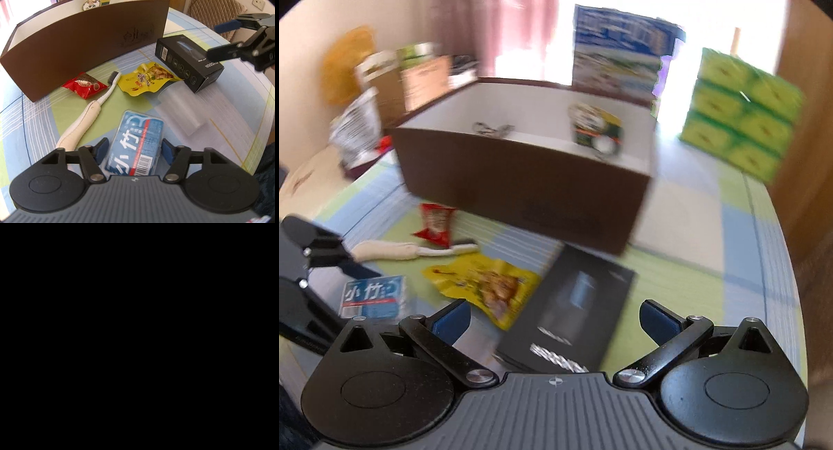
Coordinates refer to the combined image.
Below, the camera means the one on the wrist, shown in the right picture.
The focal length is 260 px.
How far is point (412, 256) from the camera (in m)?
0.28
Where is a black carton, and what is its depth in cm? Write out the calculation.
Pixel: (576, 308)
Edge pixels: (527, 300), (613, 336)
Size in the image = sqrt((613 - 527)^2 + (336 - 300)^2) = 93 px
Real size ≈ 7.5 cm
Distance = focal length * real size / size in the image = 260 * 7.5 / 93 = 21.0 cm
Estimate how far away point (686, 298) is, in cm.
26.6
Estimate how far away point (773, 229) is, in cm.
35.5
